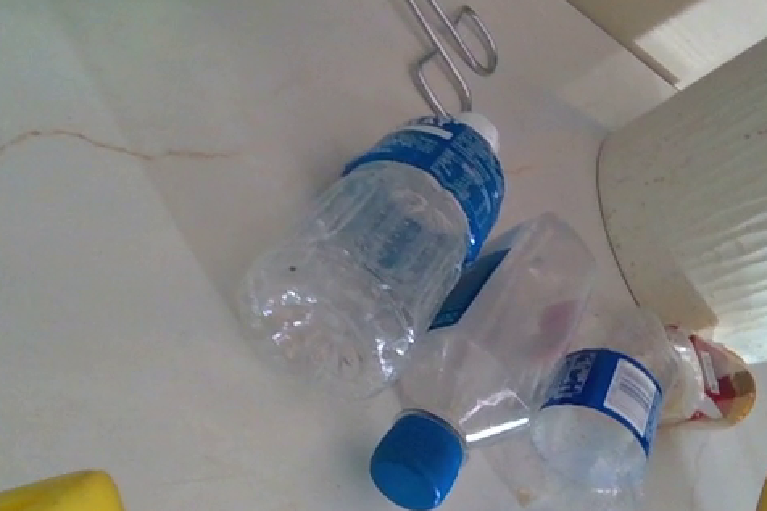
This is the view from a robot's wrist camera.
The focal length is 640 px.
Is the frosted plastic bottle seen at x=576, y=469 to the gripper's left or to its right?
The frosted plastic bottle seen at x=576, y=469? right.
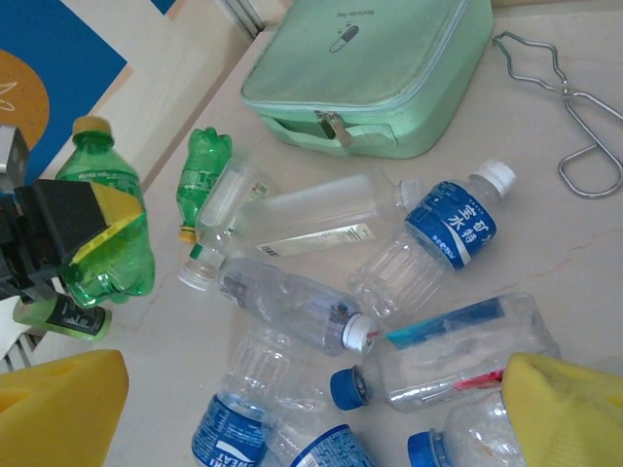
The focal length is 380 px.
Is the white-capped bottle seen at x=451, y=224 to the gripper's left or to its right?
The white-capped bottle seen at x=451, y=224? right.
